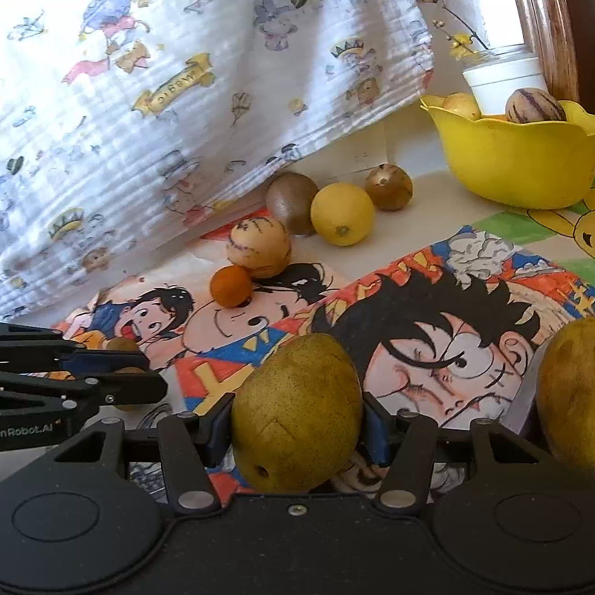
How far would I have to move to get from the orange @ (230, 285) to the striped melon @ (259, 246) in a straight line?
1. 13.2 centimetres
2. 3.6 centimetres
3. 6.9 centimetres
2. 3.6 centimetres
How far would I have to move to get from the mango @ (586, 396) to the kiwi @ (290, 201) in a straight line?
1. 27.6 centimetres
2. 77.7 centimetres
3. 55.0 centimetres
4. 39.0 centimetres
1. 27.6 centimetres
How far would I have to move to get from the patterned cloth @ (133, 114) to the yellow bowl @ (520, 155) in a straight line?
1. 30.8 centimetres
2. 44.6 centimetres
1. 30.8 centimetres
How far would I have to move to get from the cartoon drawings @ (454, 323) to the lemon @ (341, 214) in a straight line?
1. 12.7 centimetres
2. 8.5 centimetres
1. 12.7 centimetres
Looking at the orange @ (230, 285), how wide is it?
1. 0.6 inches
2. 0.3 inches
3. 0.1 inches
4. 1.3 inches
4. 1.3 inches
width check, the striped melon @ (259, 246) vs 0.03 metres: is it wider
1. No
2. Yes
2. Yes
